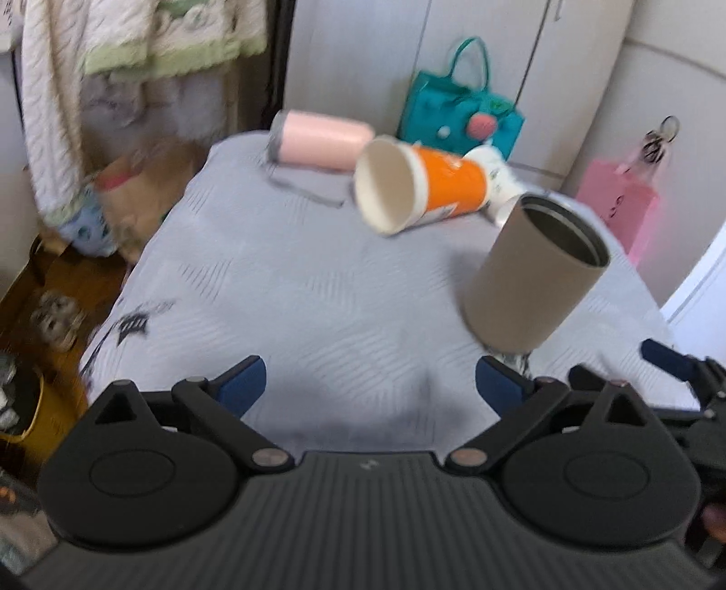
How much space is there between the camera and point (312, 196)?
342 mm

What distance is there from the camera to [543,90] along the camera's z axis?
34.56 inches

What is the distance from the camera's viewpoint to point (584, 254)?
0.688 ft

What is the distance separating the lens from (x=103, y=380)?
0.16 meters

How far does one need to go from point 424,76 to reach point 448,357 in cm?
82.4

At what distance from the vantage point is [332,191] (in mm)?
356

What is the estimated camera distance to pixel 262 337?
21.3 cm

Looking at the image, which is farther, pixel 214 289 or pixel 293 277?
pixel 293 277

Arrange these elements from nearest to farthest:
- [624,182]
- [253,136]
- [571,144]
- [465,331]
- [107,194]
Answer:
[465,331]
[253,136]
[107,194]
[624,182]
[571,144]

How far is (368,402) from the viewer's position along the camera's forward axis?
0.20m

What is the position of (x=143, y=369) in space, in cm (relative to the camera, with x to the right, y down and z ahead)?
(-14.1, 5.6, 17.4)

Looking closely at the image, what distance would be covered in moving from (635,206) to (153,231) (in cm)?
141.8

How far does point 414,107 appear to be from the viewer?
0.74 m

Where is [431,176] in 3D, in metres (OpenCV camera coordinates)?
(0.057, -0.091, 0.285)

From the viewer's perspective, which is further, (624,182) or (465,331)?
(624,182)

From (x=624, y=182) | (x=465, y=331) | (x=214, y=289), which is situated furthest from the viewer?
(x=624, y=182)

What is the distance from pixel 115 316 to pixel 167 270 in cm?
5.6

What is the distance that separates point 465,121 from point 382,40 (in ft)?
1.09

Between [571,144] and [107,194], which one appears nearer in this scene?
[107,194]

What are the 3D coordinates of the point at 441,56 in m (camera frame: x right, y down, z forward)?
(0.214, -0.642, 0.802)

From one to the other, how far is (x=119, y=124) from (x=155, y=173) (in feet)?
1.27

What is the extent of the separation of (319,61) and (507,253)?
857 mm

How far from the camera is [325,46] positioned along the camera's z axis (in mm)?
759
